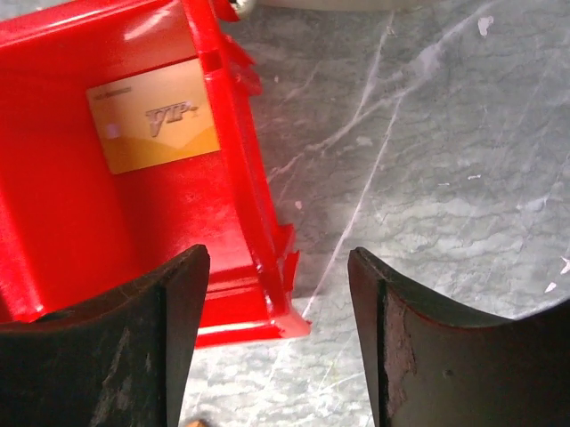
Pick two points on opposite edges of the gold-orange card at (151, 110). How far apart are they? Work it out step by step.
Actual size ~ 5.4 cm
Edges: (142, 73), (165, 162)
Size in the image = sqrt((165 - 142)**2 + (162 - 73)**2) = 92 px
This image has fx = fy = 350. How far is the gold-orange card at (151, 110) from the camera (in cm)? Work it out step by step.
Distance = focal length * actual size / size in the image = 350 * 5.4 / 92 = 20.5 cm
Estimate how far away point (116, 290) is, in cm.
9.7
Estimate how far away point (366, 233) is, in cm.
21.7
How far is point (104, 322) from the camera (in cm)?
7.1
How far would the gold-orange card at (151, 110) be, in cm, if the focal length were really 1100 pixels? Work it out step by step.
Distance = focal length * actual size / size in the image = 1100 * 5.4 / 92 = 64.6 cm
